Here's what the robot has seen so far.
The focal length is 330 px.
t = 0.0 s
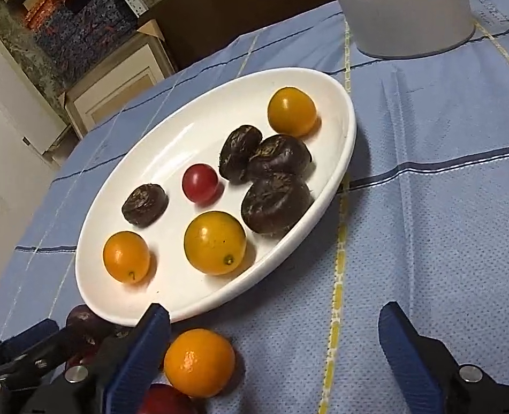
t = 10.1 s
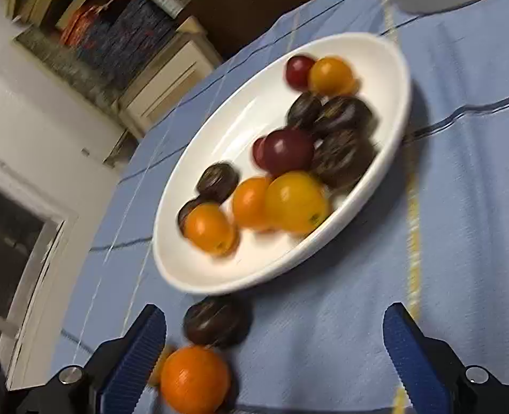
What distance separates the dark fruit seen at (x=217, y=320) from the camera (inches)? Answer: 7.4in
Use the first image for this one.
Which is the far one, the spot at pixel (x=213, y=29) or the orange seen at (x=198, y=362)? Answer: The spot at pixel (x=213, y=29)
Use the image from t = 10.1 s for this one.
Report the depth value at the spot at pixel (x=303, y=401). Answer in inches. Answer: 5.9in
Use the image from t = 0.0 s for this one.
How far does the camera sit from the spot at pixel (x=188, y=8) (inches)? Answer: 39.6in
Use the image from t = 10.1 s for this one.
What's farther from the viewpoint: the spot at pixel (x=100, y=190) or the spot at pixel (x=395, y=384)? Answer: The spot at pixel (x=100, y=190)
